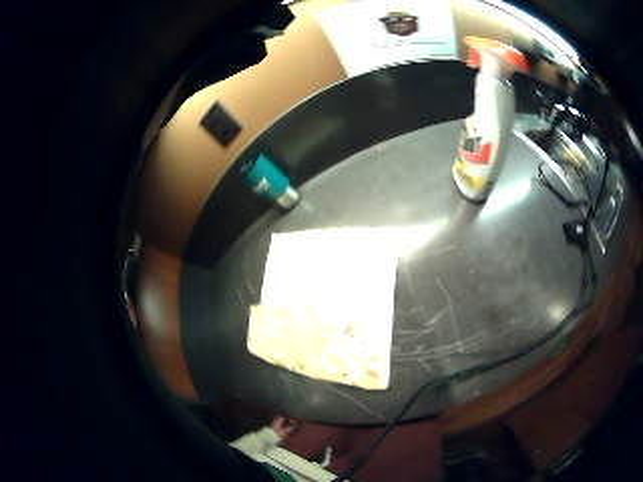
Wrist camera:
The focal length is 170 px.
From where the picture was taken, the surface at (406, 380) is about 215 mm away.
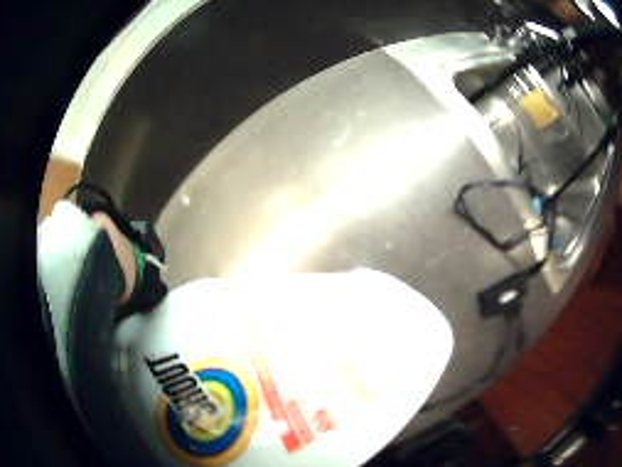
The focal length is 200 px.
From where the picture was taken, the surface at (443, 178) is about 232 mm away.
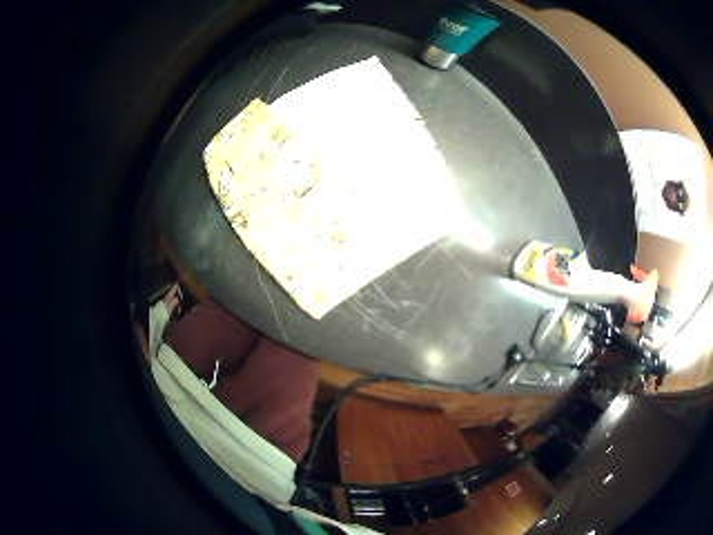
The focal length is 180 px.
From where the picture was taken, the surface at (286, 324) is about 243 mm away.
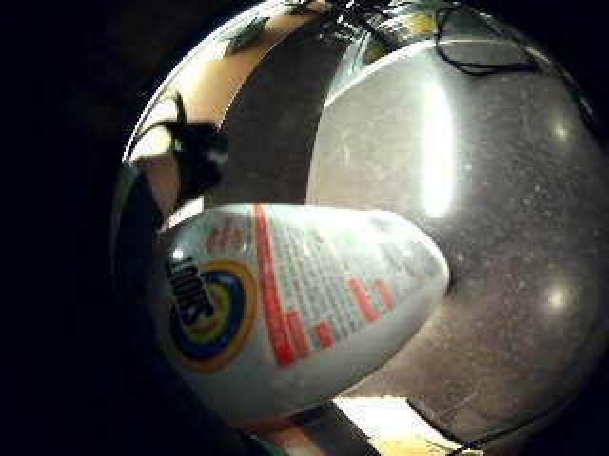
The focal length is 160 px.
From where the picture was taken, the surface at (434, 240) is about 150 mm away.
